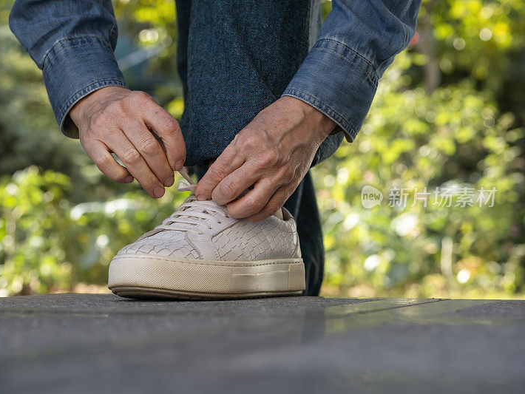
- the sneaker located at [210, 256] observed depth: 109.6 cm.
